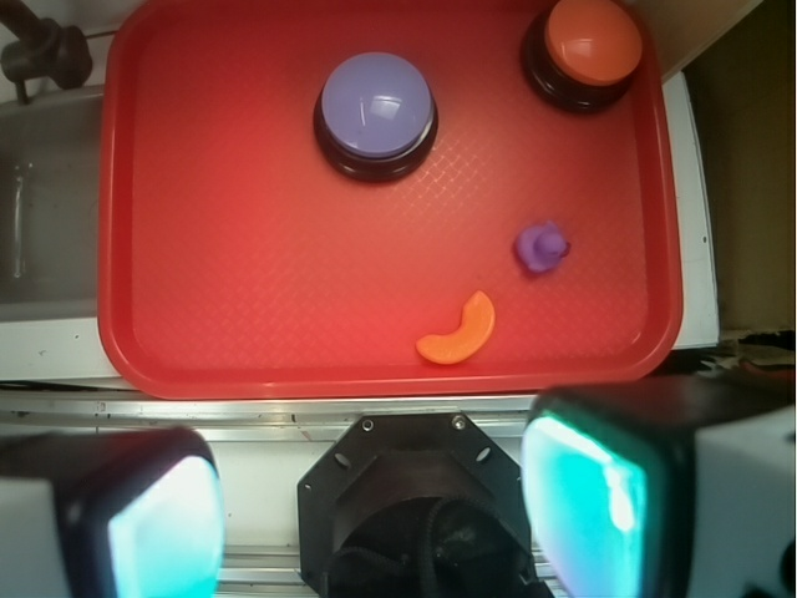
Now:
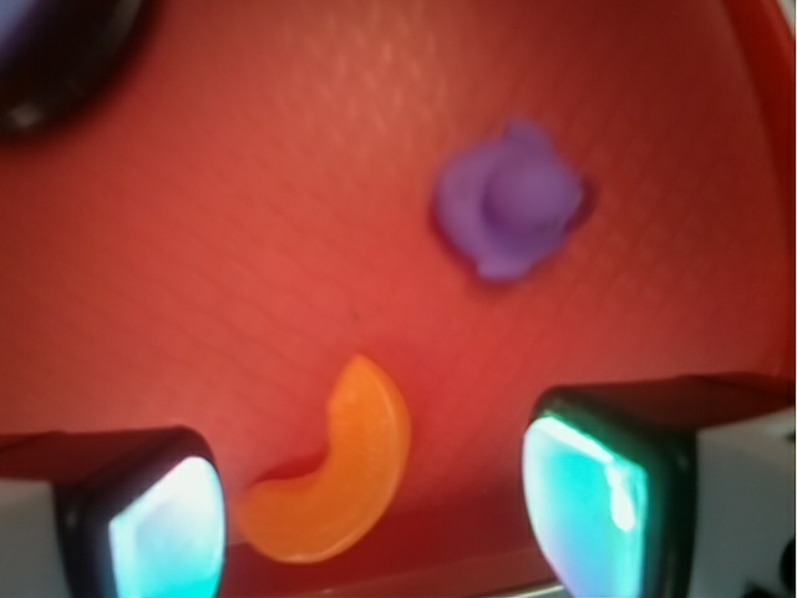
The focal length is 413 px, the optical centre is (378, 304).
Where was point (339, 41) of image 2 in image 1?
[492, 180]
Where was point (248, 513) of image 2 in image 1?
[426, 341]
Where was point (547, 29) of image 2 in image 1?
[564, 191]
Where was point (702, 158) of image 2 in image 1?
[613, 247]
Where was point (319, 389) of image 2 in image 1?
[460, 300]
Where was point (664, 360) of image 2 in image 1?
[589, 318]
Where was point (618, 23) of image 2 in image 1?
[590, 193]
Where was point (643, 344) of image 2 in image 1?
[582, 310]
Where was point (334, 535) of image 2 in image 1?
[461, 351]
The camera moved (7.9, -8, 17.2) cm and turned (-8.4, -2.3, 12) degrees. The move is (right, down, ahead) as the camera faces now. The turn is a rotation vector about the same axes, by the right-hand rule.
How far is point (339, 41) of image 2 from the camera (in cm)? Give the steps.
Match in image 1: (492, 180)
Lens distortion: too large to triangulate
Depth by eye ~ 10.3 cm
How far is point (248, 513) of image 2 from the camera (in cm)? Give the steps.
Match in image 1: (426, 341)
Lens distortion: small
Corrected for the turn = (426, 341) rotated by (8.4, 2.3, -12) degrees = (443, 268)
Disparity in y = 268 - 513 = -245 px
Pixels from centre = 268 - 304 = -36 px
Depth = (focal length * move down - pixels from centre * move ahead) / disparity = (413 * (-8) - (-36) * 17.2) / (-245) = (-3304 - (-619.2)) / (-245) = -2684.8 / (-245) = 11.0 cm
